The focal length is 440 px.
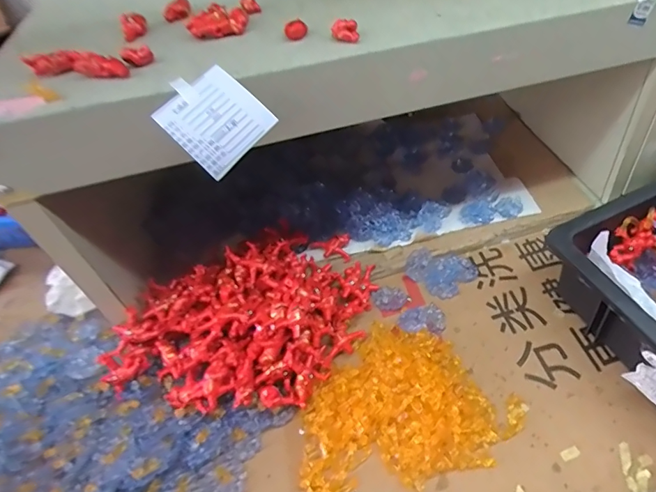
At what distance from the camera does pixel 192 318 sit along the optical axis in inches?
17.99

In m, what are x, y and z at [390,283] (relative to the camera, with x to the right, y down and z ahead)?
(0.076, 0.042, 0.509)

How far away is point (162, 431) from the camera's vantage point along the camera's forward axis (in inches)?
16.94

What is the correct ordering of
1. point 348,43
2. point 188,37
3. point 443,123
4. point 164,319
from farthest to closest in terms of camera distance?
point 443,123 > point 164,319 > point 188,37 > point 348,43

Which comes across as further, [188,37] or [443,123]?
[443,123]

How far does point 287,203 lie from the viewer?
56.0 cm

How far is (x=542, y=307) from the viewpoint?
45.7 cm

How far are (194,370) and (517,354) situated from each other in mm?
310

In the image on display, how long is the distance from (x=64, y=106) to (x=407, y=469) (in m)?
0.37

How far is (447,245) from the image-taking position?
51.2 centimetres

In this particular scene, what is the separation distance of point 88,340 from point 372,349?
0.975 ft

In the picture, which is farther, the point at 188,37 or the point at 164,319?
the point at 164,319

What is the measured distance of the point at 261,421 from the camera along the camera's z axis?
0.43 m

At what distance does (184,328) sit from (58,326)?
0.17m

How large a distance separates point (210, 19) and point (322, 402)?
0.35m

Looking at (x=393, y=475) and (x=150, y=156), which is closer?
(x=150, y=156)

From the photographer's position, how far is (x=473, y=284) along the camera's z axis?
0.49 meters

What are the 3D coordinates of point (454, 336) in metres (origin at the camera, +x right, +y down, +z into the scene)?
(0.134, 0.094, 0.457)

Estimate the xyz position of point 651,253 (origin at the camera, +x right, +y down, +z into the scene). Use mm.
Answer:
(337, 9, 413)

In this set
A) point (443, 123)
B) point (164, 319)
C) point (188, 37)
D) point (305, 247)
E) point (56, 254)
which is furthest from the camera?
point (443, 123)

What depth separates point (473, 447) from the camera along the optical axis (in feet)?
1.25

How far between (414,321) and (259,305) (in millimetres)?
157

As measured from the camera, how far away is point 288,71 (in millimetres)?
307
